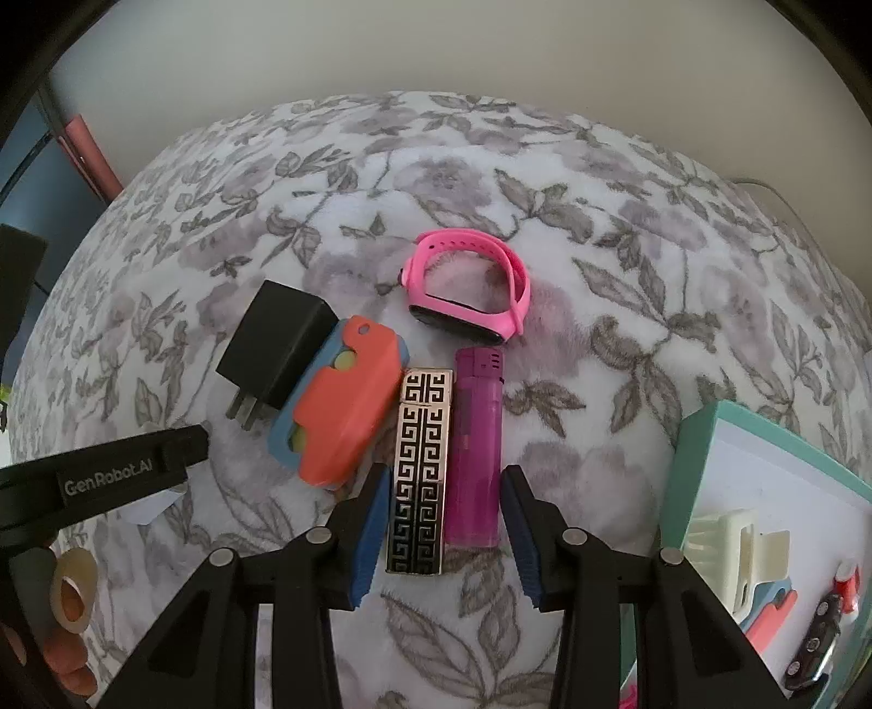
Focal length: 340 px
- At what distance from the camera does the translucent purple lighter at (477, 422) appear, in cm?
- 12.9 centimeters
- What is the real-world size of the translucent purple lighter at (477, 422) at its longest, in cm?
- 8.0 centimeters
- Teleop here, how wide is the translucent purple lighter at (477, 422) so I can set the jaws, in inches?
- 0.8 inches
